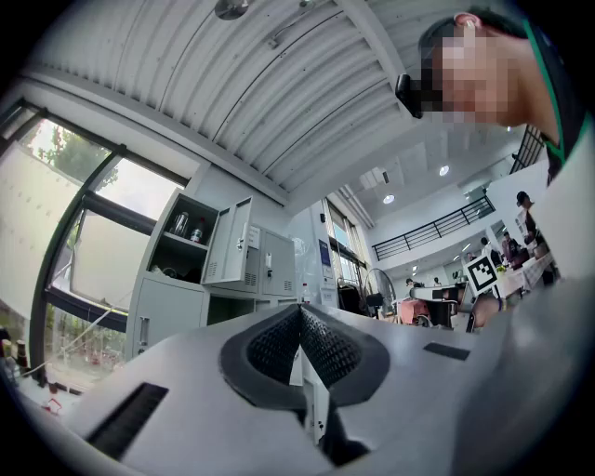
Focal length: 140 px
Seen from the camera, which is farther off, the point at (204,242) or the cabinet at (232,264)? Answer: The point at (204,242), by depth.
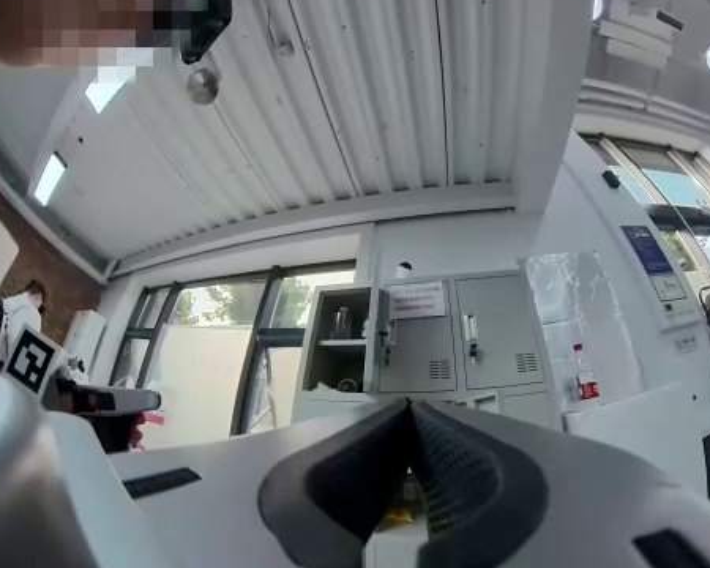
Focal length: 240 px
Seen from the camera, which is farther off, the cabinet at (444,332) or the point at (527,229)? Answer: The point at (527,229), by depth.
